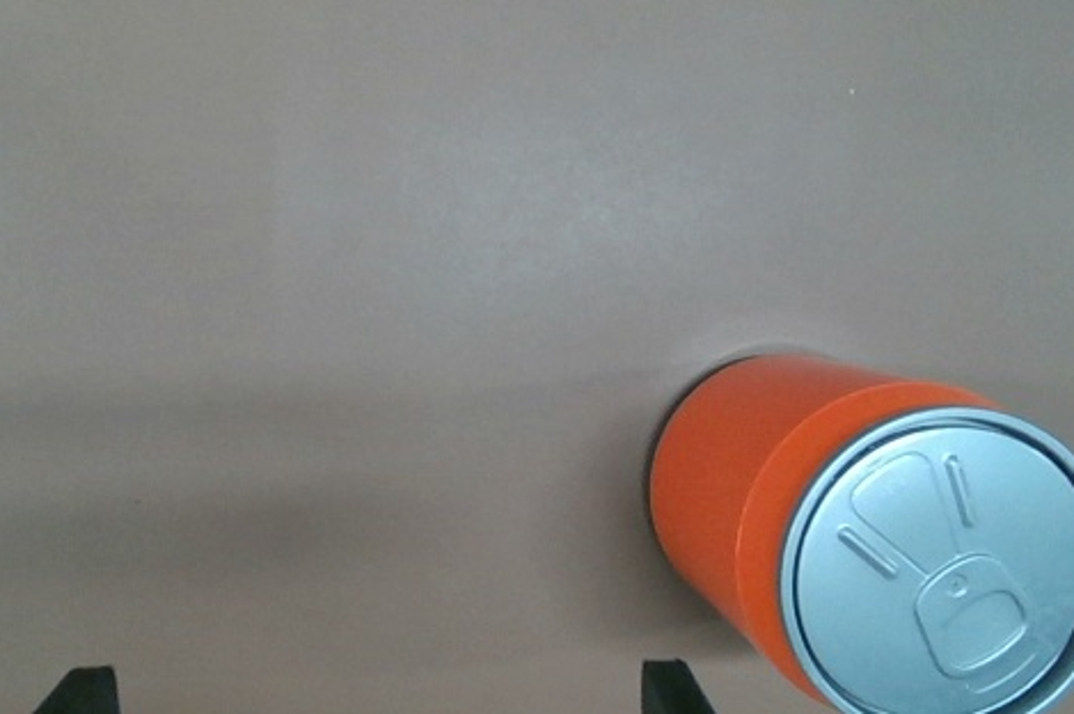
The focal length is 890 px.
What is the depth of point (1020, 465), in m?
0.418
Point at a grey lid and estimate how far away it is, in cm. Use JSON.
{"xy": [951, 545], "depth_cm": 41.9}
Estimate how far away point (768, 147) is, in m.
0.600
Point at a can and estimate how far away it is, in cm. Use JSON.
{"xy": [901, 538], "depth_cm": 41.8}
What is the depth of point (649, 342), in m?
0.609
